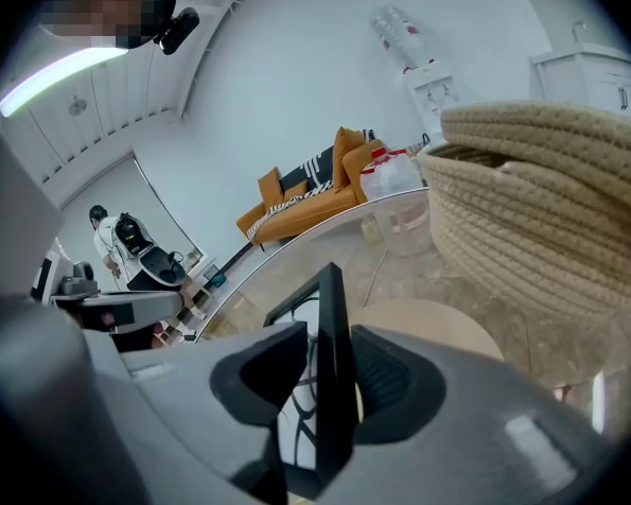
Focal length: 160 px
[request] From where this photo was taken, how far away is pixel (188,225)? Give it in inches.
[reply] ~87.2 in
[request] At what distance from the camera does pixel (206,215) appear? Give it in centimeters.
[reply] ~238.7 cm
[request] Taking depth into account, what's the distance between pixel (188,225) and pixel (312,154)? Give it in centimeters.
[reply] ~222.6 cm
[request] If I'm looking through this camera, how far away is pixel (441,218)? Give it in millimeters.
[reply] ~110 mm
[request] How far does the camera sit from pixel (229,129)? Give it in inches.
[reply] ~69.5 in
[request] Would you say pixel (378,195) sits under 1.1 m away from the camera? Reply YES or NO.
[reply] YES
